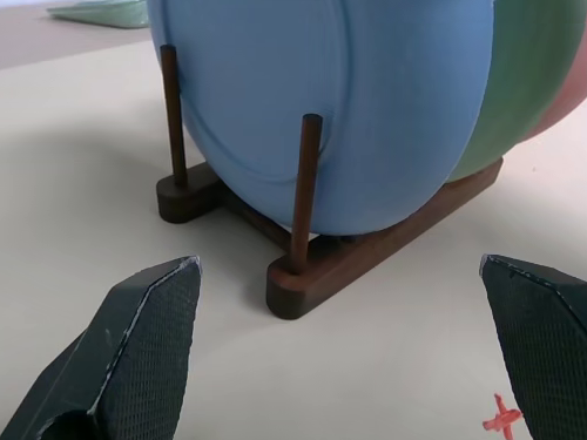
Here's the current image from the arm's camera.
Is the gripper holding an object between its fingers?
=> No, the gripper is not holding anything between its fingers.
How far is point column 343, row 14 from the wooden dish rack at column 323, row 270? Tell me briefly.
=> Close to 11.6 centimetres.
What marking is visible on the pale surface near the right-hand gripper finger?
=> A red cross-shaped mark is visible on the surface.
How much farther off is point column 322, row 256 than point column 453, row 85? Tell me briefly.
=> Roughly 7.9 centimetres farther from the camera.
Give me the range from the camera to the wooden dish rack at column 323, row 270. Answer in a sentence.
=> Its depth is about 21.9 centimetres.
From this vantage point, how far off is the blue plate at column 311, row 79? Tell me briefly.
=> 16.9 centimetres from the camera.
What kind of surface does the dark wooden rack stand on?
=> The rack stands on a plain, pale, flat surface.
